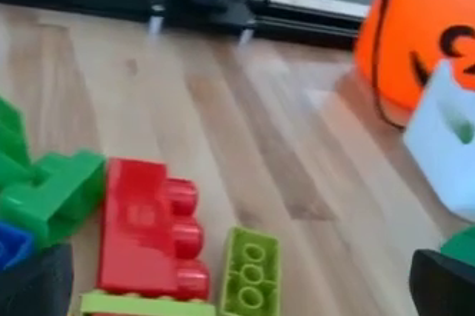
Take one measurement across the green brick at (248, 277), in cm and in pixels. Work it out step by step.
Real size ≈ 3.1 cm
Opposite edges: (225, 277), (279, 277)
Apparent size = 279 − 225 = 54 px
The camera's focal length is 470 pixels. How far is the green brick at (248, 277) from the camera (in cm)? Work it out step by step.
Distance from the camera = focal length × real size ÷ apparent size = 470 × 3.1 ÷ 54 = 27.0 cm
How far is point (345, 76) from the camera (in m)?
0.544
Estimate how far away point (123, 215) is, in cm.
25.7
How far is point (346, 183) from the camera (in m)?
0.388
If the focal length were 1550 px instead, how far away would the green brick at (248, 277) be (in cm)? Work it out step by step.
Distance from the camera = focal length × real size ÷ apparent size = 1550 × 3.1 ÷ 54 = 89.0 cm
